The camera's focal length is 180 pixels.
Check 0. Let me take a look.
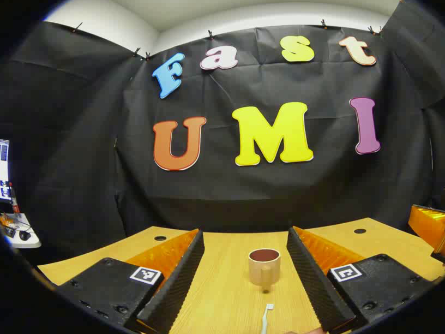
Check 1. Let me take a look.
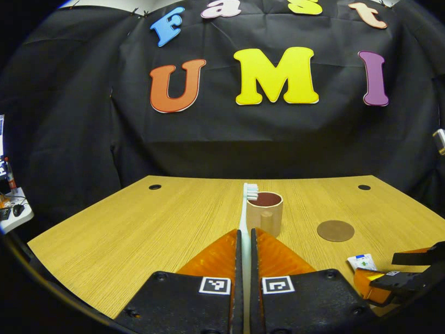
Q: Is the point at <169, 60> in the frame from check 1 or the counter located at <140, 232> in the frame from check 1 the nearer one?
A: The counter located at <140, 232> in the frame from check 1.
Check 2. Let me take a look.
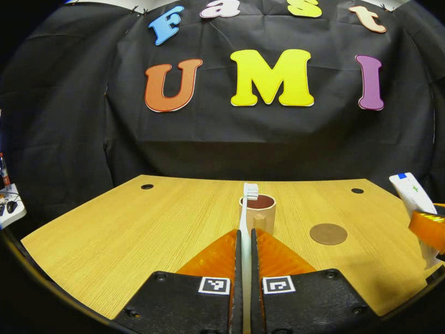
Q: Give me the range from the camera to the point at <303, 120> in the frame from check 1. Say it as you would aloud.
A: Five hundred ninety-one millimetres.
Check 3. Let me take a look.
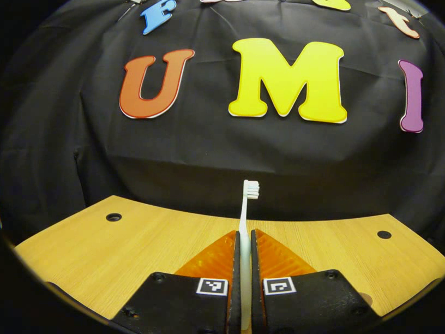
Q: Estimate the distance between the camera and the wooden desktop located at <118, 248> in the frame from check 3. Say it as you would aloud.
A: Three hundred seven millimetres.
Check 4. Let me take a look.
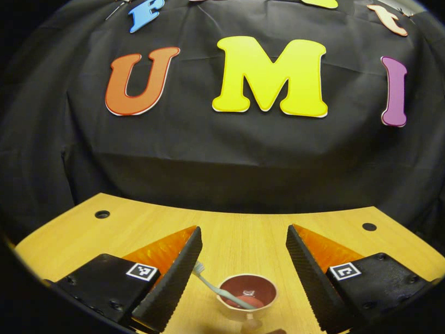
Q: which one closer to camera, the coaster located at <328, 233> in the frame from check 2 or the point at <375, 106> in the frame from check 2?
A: The coaster located at <328, 233> in the frame from check 2.
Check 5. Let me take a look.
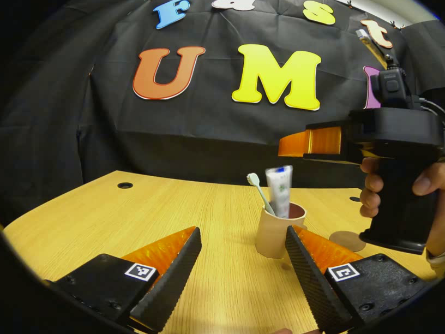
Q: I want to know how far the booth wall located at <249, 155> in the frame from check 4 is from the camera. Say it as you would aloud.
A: Four hundred seventy millimetres.
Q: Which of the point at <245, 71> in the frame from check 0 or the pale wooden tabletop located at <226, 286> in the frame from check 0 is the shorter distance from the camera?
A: The pale wooden tabletop located at <226, 286> in the frame from check 0.
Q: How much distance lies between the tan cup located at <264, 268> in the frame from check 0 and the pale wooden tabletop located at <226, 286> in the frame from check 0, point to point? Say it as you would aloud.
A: One hundred twenty-four millimetres.
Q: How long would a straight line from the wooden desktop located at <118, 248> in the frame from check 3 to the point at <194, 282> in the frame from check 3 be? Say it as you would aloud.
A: Three hundred sixty-four millimetres.
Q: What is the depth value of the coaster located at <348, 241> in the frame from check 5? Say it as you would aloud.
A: Two hundred sixty-seven millimetres.
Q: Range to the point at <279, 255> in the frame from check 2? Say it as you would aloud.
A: One hundred three millimetres.
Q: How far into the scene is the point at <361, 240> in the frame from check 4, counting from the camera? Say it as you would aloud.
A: Three hundred six millimetres.
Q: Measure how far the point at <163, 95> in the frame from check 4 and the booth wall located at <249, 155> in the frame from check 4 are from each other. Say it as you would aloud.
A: Three hundred thirty-five millimetres.
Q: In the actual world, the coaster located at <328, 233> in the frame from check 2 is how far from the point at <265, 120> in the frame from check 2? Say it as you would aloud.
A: Five hundred one millimetres.
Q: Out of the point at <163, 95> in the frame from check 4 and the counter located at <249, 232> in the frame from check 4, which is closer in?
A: The counter located at <249, 232> in the frame from check 4.
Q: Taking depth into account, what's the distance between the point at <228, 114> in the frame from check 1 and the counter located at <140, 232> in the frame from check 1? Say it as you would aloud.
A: Five hundred sixty-three millimetres.
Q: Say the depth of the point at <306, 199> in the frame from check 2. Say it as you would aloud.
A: Four hundred ninety-eight millimetres.
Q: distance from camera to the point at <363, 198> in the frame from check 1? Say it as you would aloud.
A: Four hundred five millimetres.
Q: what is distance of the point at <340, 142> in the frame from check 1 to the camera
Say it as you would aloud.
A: Five hundred eighty-two millimetres.
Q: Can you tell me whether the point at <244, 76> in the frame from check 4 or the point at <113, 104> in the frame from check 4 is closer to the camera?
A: The point at <244, 76> in the frame from check 4.
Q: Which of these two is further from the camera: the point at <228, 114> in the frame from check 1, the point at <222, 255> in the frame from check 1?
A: The point at <228, 114> in the frame from check 1.
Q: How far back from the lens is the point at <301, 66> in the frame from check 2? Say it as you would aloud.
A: Five hundred forty-three millimetres.
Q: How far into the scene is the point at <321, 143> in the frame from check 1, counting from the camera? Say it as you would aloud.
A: Six hundred one millimetres.
